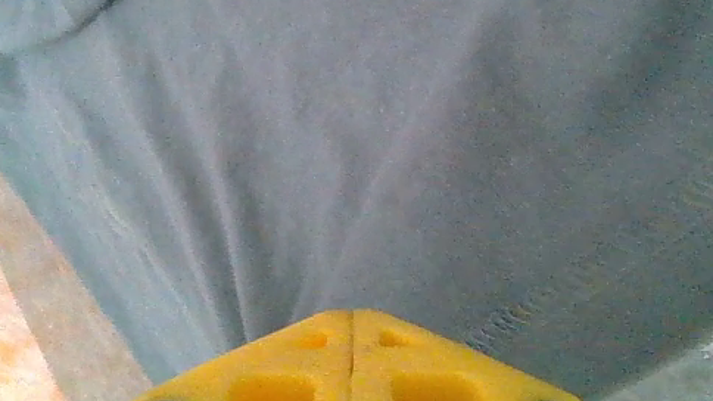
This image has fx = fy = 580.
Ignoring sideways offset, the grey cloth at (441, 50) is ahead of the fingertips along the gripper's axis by 6 cm.
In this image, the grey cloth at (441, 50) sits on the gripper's right.
